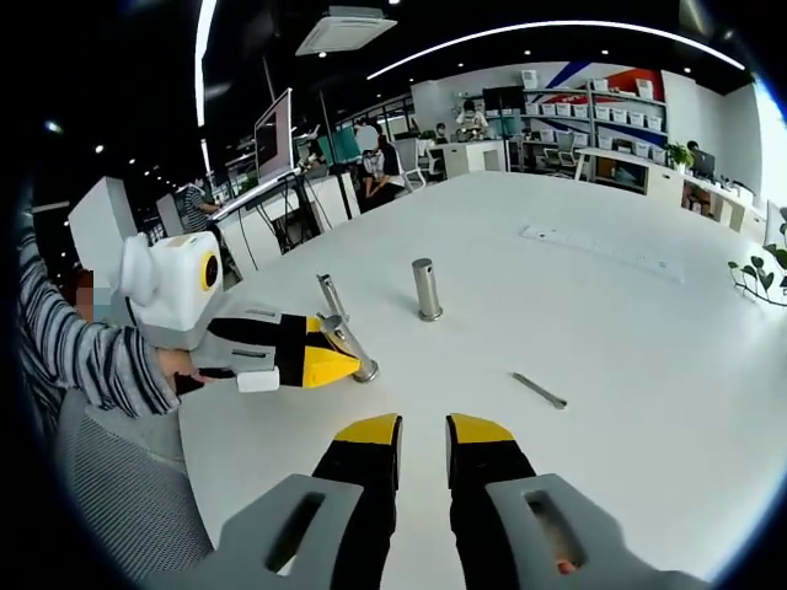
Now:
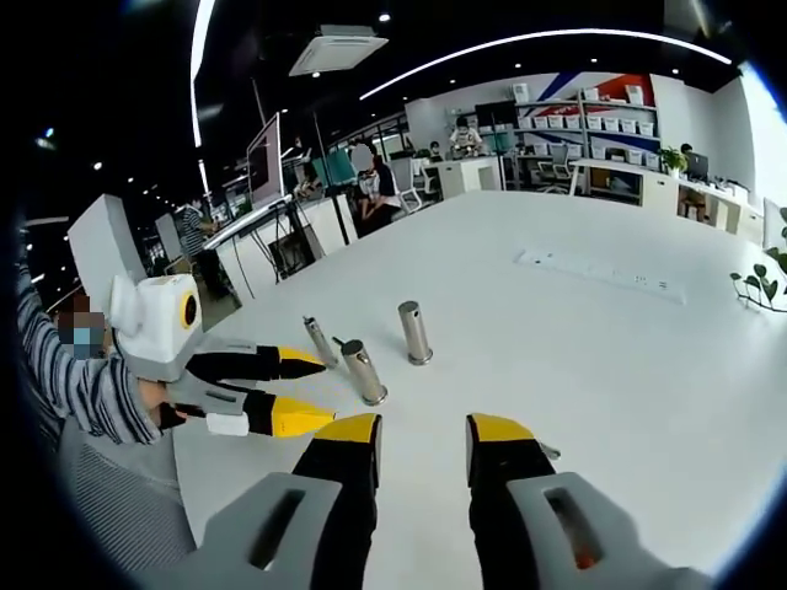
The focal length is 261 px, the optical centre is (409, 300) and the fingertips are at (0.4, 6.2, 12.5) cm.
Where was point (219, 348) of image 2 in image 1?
[240, 313]
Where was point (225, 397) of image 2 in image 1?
[254, 354]
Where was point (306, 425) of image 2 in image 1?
[334, 374]
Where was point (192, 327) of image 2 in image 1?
[212, 289]
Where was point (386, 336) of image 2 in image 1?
[397, 295]
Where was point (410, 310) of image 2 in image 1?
[423, 266]
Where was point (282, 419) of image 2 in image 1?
[312, 370]
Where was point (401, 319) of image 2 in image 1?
[414, 275]
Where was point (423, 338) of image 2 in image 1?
[434, 295]
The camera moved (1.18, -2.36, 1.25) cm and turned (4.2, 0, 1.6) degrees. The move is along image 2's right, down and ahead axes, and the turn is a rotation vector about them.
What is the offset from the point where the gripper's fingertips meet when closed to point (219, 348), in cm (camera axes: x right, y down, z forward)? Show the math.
Match in image 1: (240, 313)
Lens distortion: too large to triangulate
Depth ≈ 18.3 cm
Right of the camera ≈ -16.8 cm
Down from the camera ≈ 4.2 cm
From the fingertips = (right, down, depth) − fingertips = (-16.8, 4.2, 18.3) − (0.4, 6.2, 12.5) = (-17.2, -2.0, 5.8) cm
Would closing now pinch that exact spot? no
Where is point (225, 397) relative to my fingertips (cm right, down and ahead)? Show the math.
Match in image 1: (254, 354)
Lens distortion: too large to triangulate
Depth ≈ 14.0 cm
Right of the camera ≈ -12.9 cm
Down from the camera ≈ 6.8 cm
From the fingertips = (right, down, depth) − fingertips = (-12.9, 6.8, 14.0) − (0.4, 6.2, 12.5) = (-13.3, 0.6, 1.5) cm
Would closing now pinch that exact spot? no
